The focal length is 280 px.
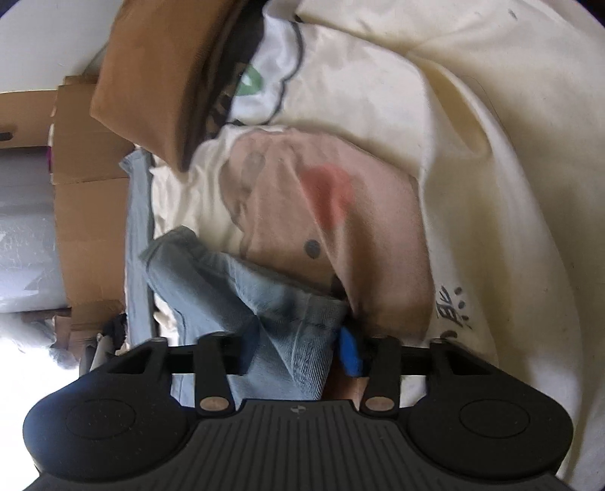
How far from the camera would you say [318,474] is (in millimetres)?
39

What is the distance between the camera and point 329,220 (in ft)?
0.498

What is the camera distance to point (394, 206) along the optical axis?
125 millimetres

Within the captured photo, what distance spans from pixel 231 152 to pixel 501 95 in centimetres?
18.7

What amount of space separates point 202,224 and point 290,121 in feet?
0.429

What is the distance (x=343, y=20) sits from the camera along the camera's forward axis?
0.119 m

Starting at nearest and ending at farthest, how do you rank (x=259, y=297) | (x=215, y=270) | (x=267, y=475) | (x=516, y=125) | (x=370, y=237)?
1. (x=267, y=475)
2. (x=516, y=125)
3. (x=370, y=237)
4. (x=259, y=297)
5. (x=215, y=270)

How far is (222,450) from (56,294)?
99.6 cm

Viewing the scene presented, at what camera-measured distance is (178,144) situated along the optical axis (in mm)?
216

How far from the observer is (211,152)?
221 millimetres

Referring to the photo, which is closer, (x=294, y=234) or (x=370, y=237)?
(x=370, y=237)

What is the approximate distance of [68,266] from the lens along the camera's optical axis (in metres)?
0.625

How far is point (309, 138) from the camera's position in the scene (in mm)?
153

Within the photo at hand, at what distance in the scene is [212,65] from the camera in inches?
6.79

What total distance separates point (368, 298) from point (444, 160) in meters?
0.076

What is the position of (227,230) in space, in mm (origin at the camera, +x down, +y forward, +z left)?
(-24, 223, 57)

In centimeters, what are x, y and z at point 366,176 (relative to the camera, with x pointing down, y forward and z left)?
(-4.0, 13.1, -3.3)

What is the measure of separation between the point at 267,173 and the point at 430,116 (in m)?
0.119

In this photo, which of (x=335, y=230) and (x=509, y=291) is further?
(x=335, y=230)

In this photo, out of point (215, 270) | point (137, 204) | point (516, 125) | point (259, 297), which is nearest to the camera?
point (516, 125)

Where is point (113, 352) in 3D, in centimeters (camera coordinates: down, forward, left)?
(30.2, 75.5, 60.5)

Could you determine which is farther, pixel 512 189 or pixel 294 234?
pixel 294 234

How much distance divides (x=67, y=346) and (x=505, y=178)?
48.80 inches
